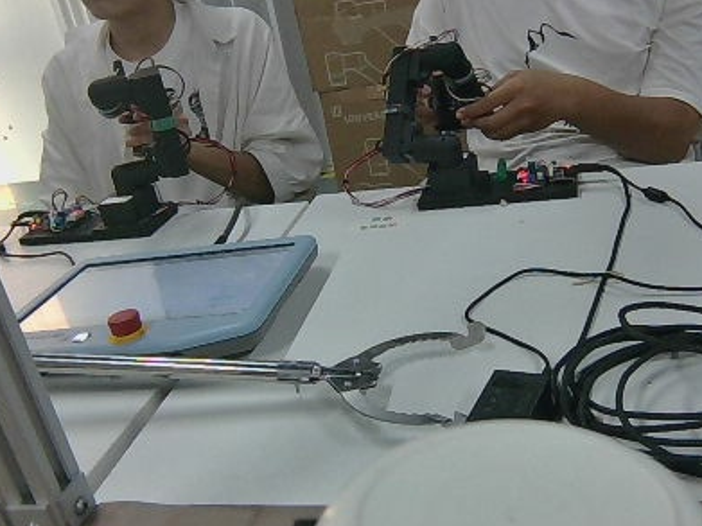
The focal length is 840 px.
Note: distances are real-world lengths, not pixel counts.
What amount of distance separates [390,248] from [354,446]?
1.149 feet

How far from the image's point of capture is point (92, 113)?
142.8 cm

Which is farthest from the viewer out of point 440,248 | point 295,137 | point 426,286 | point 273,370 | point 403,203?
point 295,137

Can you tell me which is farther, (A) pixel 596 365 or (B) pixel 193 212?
(B) pixel 193 212

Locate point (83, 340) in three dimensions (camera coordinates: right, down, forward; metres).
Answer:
(-0.247, 0.072, 0.809)

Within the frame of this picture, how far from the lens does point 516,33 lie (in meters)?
1.341

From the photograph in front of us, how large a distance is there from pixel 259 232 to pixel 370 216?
0.142m

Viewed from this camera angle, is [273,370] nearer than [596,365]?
No

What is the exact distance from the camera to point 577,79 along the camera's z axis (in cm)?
120.8

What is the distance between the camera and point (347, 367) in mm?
696

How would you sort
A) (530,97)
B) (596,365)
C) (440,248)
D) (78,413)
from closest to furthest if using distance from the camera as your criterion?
(596,365)
(78,413)
(440,248)
(530,97)

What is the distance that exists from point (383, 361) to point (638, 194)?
409 millimetres

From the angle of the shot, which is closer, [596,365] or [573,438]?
[573,438]

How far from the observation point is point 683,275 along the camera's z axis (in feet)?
2.501

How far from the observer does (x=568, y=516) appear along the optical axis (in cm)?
11.1

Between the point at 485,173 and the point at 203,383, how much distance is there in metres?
0.468

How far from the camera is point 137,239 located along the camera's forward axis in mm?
1130

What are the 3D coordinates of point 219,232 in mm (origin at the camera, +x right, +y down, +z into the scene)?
(-165, -39, 1085)

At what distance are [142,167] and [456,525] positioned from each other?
1.095 metres

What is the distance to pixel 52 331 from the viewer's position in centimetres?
84.9

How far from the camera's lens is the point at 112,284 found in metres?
0.935

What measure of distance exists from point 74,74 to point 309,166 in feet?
1.339

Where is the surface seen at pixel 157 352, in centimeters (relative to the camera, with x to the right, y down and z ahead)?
(-17.2, 8.0, 77.0)
